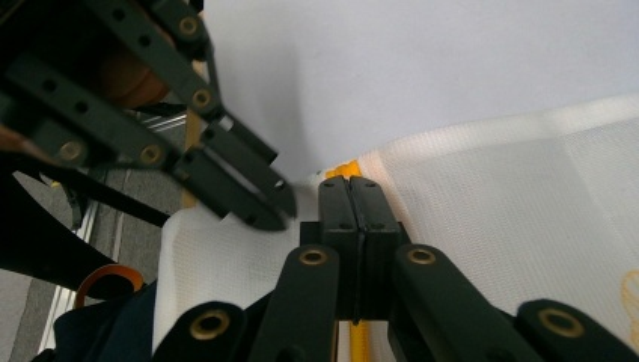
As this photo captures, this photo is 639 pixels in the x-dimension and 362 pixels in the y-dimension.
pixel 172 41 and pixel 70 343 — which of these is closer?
pixel 172 41

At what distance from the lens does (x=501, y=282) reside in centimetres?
9.9

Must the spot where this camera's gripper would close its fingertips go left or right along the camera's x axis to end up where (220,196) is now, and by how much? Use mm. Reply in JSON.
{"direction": "left", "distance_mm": 39}

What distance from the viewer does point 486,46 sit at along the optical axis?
148 mm

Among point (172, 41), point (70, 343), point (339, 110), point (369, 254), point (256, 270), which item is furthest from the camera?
point (70, 343)

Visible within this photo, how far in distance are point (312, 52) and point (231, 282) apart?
123 mm

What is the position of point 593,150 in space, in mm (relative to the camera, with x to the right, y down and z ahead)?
(93, -11, 110)

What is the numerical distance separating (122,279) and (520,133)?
0.33 m

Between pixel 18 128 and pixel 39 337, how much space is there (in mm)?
1186

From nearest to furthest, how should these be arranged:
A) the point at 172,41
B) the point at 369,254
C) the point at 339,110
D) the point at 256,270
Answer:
the point at 369,254
the point at 172,41
the point at 256,270
the point at 339,110

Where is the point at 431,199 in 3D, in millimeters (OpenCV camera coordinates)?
(41, 6, 118)

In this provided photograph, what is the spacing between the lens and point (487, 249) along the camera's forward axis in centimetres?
10.5

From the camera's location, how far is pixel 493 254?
0.340ft

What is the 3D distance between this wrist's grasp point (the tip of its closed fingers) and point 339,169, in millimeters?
14

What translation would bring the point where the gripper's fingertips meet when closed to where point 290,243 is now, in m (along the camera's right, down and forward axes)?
(-0.020, 0.015, 0.011)

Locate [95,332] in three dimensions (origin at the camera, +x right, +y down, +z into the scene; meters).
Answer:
(-0.134, 0.091, 0.195)

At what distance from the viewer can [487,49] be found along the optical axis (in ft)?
0.48

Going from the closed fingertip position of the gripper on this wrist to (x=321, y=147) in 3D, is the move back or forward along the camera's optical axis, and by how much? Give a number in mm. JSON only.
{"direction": "forward", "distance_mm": 33}

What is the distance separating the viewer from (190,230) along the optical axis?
13.7 centimetres

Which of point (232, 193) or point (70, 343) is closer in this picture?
point (232, 193)

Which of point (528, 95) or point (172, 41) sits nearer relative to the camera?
point (172, 41)

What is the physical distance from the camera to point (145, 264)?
965 millimetres

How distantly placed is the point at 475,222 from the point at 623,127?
0.196 ft

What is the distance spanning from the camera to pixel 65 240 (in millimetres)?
304

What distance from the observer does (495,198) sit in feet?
0.37

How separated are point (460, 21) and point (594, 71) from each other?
6.1 cm

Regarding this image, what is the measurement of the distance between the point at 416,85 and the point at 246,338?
0.13 metres
